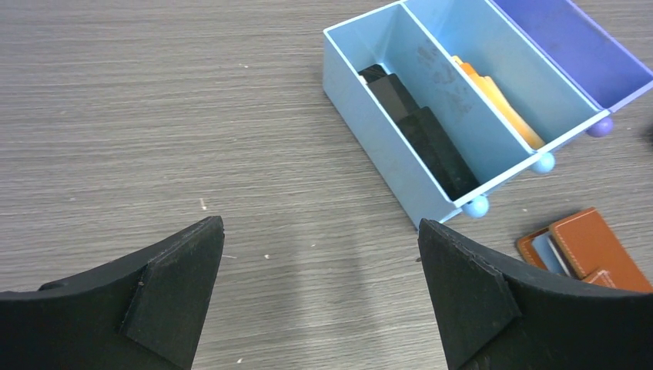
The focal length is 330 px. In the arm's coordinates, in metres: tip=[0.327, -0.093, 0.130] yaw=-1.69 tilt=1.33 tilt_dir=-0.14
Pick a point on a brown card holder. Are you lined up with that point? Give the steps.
Brown card holder: at (591, 250)
Going straight down, the gripper lands at: (308, 277)
Gap right in the image ~ 0.215 m
Gap up in the image ~ 0.017 m
Image right, in the arm's axes = (cos(yaw), sin(yaw)) = (cos(-1.69), sin(-1.69)) = (-0.119, -0.993)
Image up, in the arm's axes = (-sin(yaw), cos(yaw)) = (0.993, -0.119)
Move = gap right * image right + gap up * image up = 0.215 * (-0.119, -0.993) + 0.017 * (0.993, -0.119) = (-0.009, -0.216) m
Target = tip + move = (0.327, -0.093) + (-0.009, -0.216) = (0.318, -0.309) m
Distance to move = sqrt((-0.009)**2 + (-0.216)**2) = 0.216 m
Lined up (within 0.02 m)? 0.216 >= 0.02, so no
